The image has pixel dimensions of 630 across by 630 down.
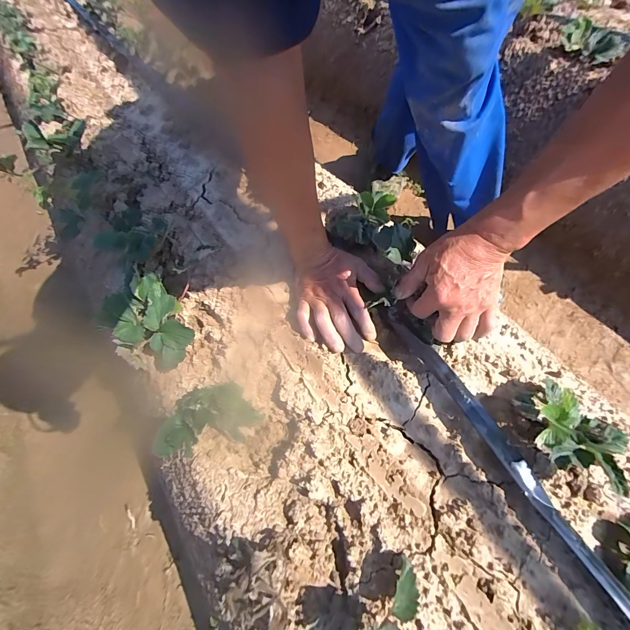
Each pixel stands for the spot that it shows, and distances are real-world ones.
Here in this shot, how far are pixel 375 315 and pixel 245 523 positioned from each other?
0.295 m

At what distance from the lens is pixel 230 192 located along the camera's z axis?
1.999ft

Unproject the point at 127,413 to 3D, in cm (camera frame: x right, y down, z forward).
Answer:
(-47.3, 25.0, 81.4)

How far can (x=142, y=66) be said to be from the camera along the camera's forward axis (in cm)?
92.6

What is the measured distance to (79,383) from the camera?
31.68 inches

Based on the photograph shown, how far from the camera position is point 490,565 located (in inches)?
12.53

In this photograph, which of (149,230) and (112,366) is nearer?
(149,230)

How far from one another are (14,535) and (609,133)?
0.984 metres

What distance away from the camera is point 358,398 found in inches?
16.01

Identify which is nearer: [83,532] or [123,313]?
[123,313]

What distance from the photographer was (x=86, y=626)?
0.542 meters

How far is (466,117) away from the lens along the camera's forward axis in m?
0.507

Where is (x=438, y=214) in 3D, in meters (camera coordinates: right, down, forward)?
(0.291, -0.237, 0.758)

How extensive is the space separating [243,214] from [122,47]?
907 millimetres

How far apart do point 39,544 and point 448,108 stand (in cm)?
102.9

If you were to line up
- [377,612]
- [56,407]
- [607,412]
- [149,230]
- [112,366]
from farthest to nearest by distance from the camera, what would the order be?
1. [112,366]
2. [56,407]
3. [149,230]
4. [607,412]
5. [377,612]

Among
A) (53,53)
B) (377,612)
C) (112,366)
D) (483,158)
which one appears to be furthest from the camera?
(53,53)

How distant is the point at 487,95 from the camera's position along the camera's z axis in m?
0.503

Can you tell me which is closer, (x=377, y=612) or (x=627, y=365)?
(x=377, y=612)

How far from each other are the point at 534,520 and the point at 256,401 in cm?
32.4

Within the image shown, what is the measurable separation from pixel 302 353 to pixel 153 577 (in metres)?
0.530

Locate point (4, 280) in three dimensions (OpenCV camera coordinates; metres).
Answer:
(-0.903, -0.101, 0.937)

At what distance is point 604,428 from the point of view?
1.055ft
